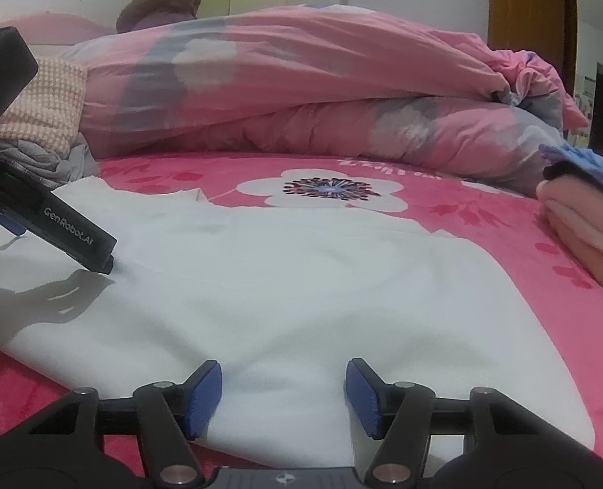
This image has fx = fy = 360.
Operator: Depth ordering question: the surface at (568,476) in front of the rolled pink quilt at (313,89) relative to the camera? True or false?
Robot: True.
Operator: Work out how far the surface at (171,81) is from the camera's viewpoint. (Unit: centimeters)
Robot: 61.8
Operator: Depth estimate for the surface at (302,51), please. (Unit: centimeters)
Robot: 60.8
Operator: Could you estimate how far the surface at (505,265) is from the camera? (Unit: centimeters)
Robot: 33.4
